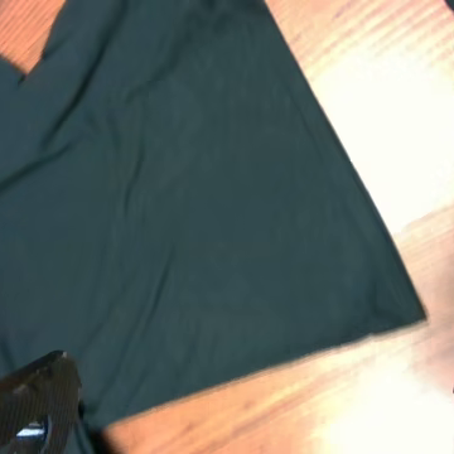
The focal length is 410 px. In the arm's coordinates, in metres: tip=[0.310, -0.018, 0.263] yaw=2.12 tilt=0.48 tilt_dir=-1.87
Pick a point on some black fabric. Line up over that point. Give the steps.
Black fabric: at (136, 227)
Spot straight below the gripper: (370, 243)
Offset right in the image ≈ -0.241 m
Offset up in the image ≈ 0.005 m
Image right, in the arm's axes = (cos(yaw), sin(yaw)) = (cos(2.12), sin(2.12)) = (-0.522, 0.853)
Image up, in the arm's axes = (-sin(yaw), cos(yaw)) = (-0.853, -0.522)
Move = offset right × image right + offset up × image up = -0.241 × (-0.522, 0.853) + 0.005 × (-0.853, -0.522) = (0.122, -0.208) m
Target = tip + move = (0.310, -0.018) + (0.122, -0.208) = (0.432, -0.226) m
Distance to move = √(0.122² + (-0.208)²) = 0.241 m
Lined up already (within 0.02 m)? 0.241 ≥ 0.02, so no
